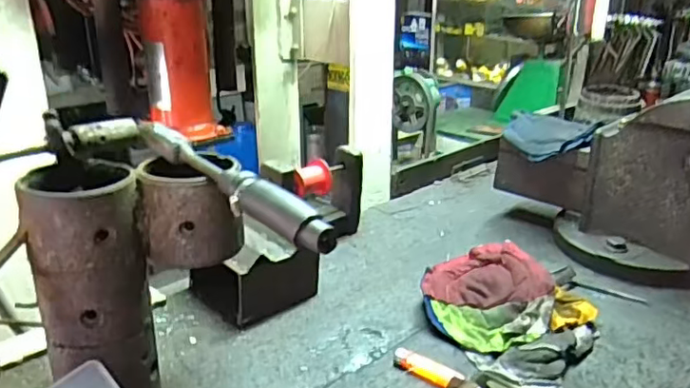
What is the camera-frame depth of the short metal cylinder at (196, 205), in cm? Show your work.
Edge pixels: (203, 153), (203, 268)
True size across the view ≈ 10.4 cm
Apparent size = 268 − 153 = 115 px
Focal length ≈ 600 px
Depth = focal length × true size / apparent size = 600 × 10.4 / 115 = 54.3 cm
